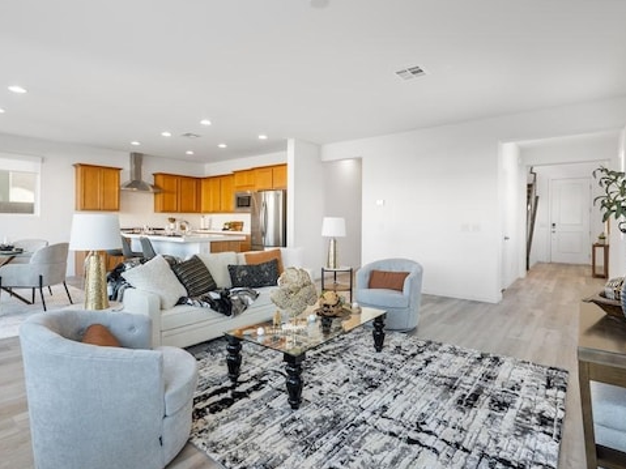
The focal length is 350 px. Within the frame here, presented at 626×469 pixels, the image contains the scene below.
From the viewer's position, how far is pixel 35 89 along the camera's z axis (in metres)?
3.95

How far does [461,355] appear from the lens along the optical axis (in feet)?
10.4

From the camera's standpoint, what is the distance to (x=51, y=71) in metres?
3.45

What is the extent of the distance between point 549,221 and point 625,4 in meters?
8.69

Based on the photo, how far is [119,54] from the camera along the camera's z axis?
3091mm

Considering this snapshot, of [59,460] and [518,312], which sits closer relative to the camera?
[59,460]

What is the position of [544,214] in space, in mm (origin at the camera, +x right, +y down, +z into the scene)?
(6454, -558, 9830)

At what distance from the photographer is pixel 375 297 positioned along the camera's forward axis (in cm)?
393

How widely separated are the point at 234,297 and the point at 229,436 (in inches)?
65.6

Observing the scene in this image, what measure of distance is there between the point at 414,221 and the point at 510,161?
2232 mm

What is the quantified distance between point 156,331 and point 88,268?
735 mm

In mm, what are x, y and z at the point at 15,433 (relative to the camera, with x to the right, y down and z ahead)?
(-1719, 1144, 2043)

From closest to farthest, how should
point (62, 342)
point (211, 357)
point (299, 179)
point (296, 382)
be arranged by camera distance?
point (62, 342) < point (296, 382) < point (211, 357) < point (299, 179)

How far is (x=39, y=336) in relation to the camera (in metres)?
1.55

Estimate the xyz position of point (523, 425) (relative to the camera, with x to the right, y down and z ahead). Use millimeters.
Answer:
(1263, 1142, 2139)

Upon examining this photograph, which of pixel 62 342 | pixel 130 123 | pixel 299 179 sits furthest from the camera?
pixel 299 179

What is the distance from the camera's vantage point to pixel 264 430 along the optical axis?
6.74 ft

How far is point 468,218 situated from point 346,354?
3.26m

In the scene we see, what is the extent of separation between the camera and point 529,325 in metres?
4.11

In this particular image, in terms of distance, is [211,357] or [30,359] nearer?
[30,359]

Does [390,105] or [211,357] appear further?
[390,105]

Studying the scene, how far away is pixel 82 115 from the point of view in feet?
16.3

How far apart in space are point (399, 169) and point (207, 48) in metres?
3.89
